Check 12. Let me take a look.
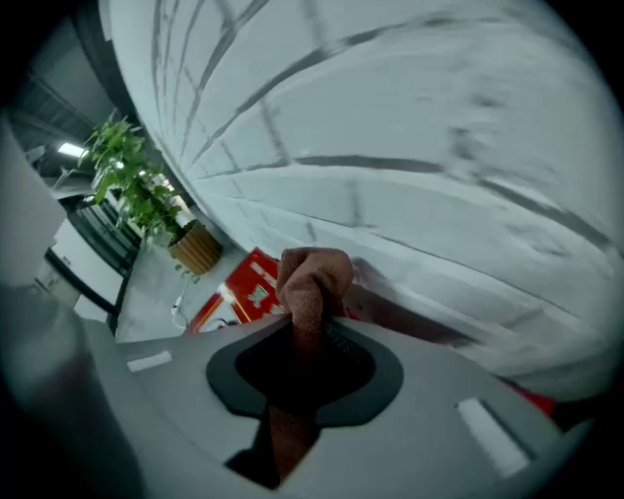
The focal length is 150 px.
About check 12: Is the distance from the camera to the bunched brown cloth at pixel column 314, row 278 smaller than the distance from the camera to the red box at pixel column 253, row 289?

Yep.

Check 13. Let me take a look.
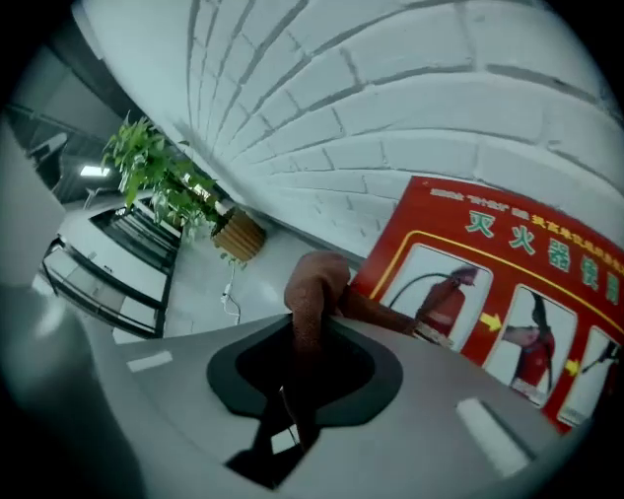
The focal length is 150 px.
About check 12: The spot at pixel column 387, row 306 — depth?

19.1 centimetres.

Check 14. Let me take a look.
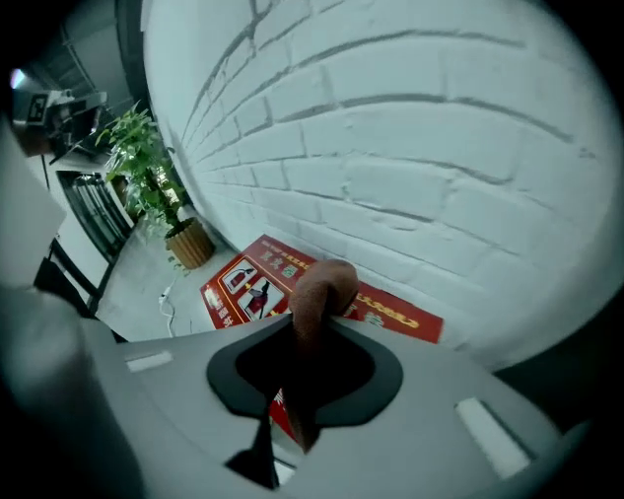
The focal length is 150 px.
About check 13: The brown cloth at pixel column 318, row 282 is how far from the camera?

10.6 centimetres.

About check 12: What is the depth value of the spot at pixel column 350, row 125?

6.3 centimetres.

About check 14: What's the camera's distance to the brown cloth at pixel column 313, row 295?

10.0 centimetres.

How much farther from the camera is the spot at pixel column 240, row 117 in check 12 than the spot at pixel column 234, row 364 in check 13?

5.5 centimetres.

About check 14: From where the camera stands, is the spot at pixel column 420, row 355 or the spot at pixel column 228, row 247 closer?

The spot at pixel column 420, row 355.

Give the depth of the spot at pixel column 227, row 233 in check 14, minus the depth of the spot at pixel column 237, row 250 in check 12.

-16.5 centimetres.

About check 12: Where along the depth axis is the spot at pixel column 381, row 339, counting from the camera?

7.0 centimetres.

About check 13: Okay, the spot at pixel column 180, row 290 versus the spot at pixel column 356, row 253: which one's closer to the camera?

The spot at pixel column 356, row 253.

